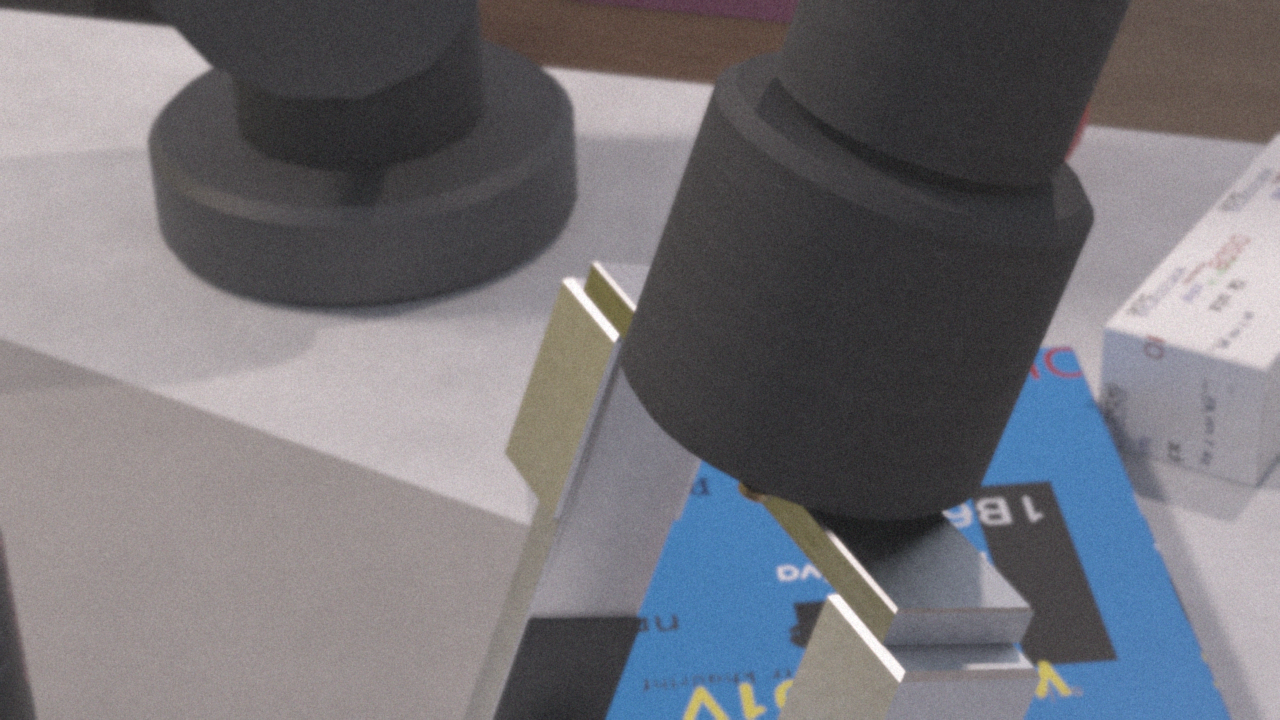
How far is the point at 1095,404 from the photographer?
0.734 metres

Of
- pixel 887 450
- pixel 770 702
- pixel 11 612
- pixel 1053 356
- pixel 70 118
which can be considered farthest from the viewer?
pixel 70 118

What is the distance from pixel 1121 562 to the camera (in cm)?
67.0

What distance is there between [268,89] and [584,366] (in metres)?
0.405

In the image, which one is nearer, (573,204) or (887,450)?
(887,450)

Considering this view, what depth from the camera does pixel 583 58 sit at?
287.5 centimetres

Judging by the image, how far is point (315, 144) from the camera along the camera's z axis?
2.698ft

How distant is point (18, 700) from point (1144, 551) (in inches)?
11.34

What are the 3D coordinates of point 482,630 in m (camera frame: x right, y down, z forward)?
(-0.040, 0.069, 0.678)

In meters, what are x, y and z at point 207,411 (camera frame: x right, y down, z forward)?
(-0.125, 0.015, 0.770)

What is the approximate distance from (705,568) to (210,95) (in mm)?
291

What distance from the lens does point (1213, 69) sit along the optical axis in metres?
2.808

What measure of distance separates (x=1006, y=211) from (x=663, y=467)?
0.304 ft

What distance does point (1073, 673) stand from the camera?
63.3cm

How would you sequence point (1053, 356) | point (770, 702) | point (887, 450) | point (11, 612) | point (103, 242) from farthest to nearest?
point (103, 242), point (1053, 356), point (770, 702), point (11, 612), point (887, 450)

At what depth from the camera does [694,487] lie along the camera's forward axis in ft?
2.309

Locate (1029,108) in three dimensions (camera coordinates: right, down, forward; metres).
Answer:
(0.050, -0.032, 0.342)

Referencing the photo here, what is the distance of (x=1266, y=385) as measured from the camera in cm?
70.9

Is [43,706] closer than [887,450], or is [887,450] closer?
[887,450]

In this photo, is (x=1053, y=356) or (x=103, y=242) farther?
(x=103, y=242)

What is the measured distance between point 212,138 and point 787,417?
0.525 m

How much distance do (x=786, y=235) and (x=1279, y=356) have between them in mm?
398

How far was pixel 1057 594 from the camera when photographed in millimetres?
659
